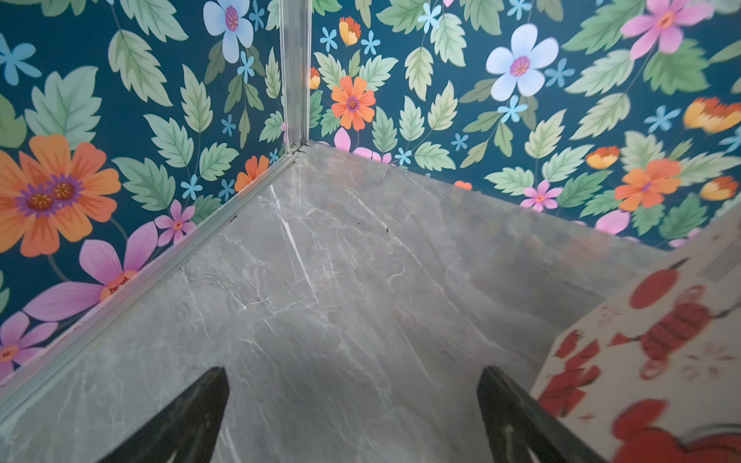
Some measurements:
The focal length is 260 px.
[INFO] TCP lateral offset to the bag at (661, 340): 17 cm right
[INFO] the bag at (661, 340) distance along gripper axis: 4 cm
